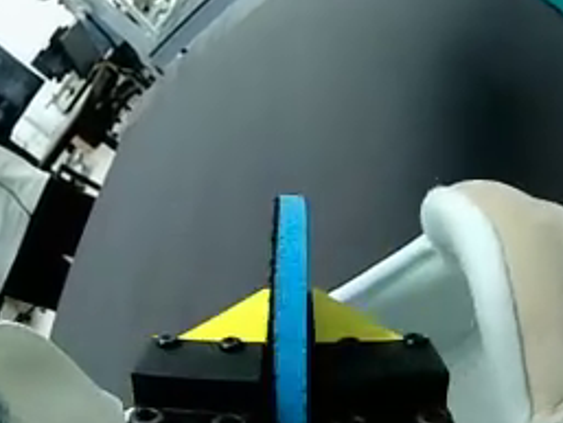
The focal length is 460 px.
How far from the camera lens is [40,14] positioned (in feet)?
14.995

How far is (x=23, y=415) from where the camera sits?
0.352ft

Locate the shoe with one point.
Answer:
(537, 340)

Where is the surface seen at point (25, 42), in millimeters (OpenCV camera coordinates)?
(-3245, -1958, 4834)

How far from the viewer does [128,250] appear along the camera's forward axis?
51.1cm

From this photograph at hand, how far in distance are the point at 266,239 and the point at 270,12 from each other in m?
0.420

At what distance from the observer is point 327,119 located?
0.358m

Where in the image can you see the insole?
[285, 266]

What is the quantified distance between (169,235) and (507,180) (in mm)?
335

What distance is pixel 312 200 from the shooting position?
318 millimetres

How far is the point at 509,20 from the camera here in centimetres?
25.7

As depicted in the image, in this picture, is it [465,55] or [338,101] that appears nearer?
[465,55]

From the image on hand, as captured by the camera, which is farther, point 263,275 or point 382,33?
point 382,33

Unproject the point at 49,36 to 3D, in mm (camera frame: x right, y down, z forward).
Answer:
(-2855, -2001, 4782)

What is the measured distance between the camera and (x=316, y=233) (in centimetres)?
29.6

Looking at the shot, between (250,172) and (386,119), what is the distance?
0.467 feet

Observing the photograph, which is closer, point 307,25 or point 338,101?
point 338,101

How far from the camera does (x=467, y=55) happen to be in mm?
273

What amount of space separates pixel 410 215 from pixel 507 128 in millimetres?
71
